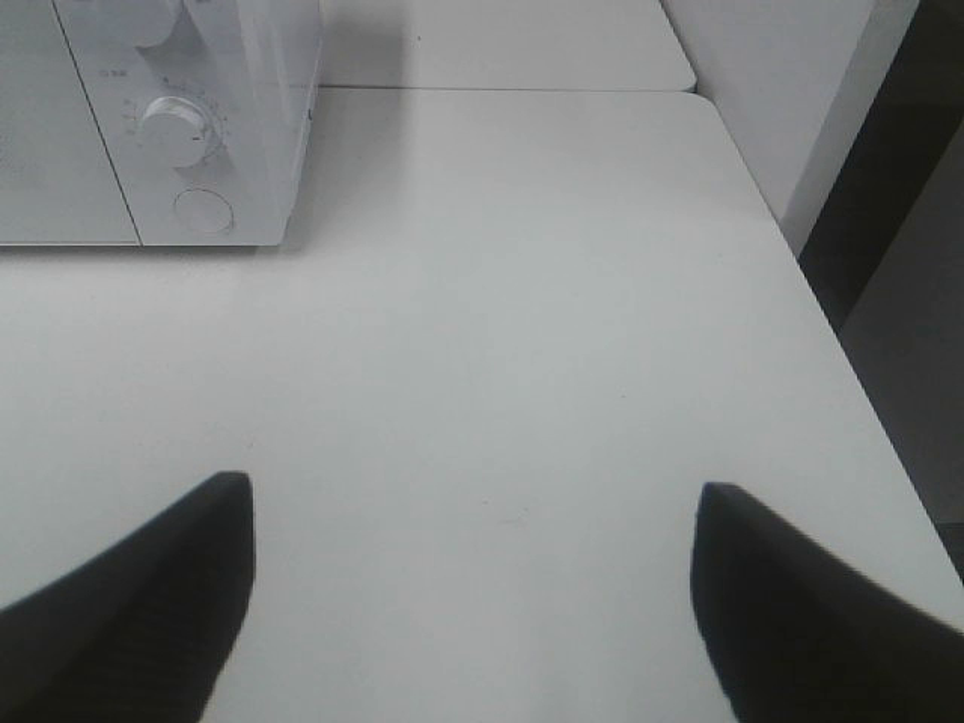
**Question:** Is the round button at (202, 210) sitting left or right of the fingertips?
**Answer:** left

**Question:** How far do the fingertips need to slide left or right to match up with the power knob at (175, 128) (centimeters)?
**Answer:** left: 16 centimeters

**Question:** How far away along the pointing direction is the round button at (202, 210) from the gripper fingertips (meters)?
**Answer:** 0.37 meters

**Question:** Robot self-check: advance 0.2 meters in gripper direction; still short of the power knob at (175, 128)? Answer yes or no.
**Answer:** yes

